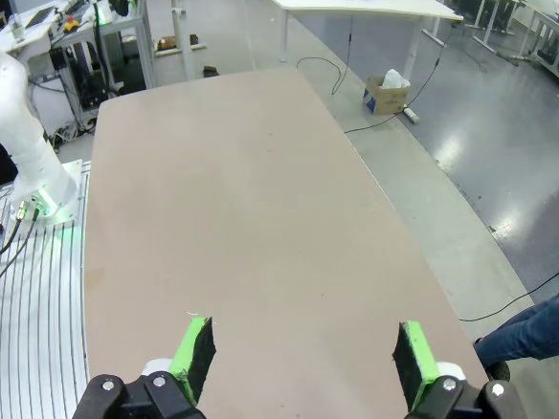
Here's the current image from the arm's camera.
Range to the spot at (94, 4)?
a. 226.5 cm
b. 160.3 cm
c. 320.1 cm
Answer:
b
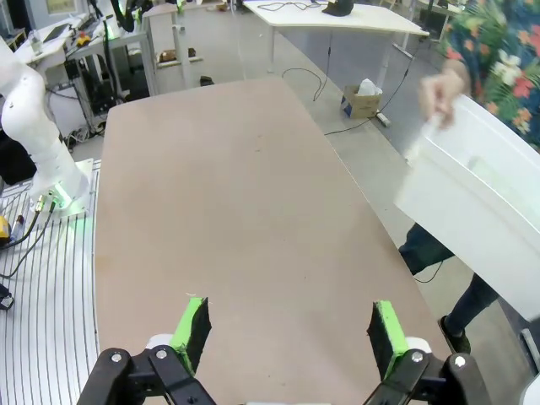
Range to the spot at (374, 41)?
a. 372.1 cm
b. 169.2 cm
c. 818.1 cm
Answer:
a
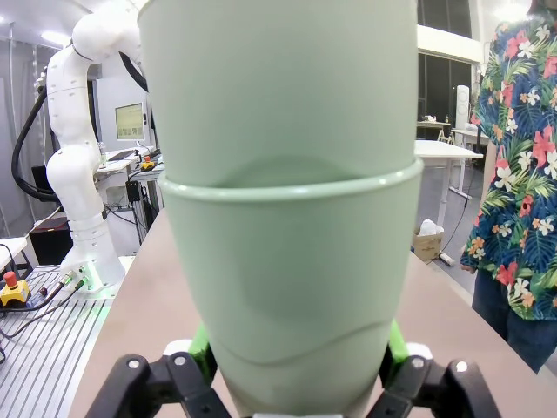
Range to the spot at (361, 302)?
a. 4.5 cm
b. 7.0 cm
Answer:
b
